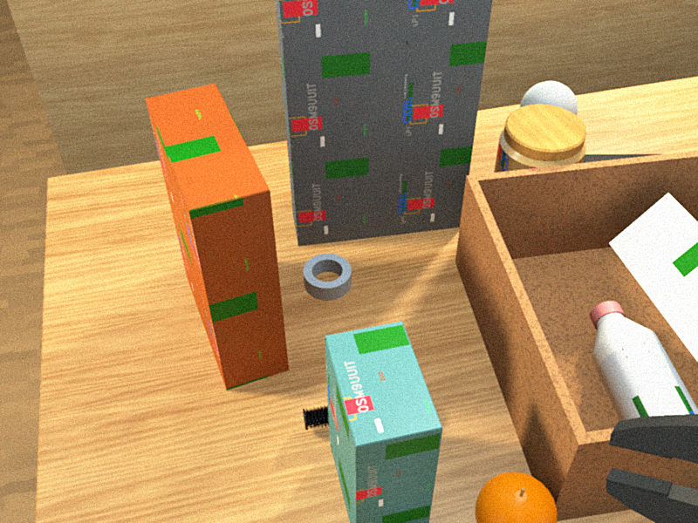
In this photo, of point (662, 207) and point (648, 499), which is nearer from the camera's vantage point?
point (648, 499)

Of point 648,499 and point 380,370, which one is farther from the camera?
point 380,370

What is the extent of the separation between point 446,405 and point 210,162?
0.306 meters

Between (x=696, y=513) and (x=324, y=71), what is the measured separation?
0.465m

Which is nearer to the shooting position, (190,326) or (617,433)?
(617,433)

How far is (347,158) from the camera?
2.535ft

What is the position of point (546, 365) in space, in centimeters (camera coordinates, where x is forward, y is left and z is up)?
(58.6, -15.1, -7.9)

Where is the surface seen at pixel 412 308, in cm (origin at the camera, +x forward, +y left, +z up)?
(78.6, -6.5, -4.8)

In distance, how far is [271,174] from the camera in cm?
93.8

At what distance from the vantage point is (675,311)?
0.673 meters

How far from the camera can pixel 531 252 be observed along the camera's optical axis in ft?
2.713

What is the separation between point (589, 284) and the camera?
2.635 ft

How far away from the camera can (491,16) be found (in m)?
1.126

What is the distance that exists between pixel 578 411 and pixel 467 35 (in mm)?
355

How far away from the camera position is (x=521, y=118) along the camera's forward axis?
788mm

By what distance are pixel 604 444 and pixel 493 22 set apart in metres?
0.763

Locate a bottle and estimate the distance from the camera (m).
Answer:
(635, 367), 0.657 m

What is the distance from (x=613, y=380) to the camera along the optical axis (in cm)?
66.8
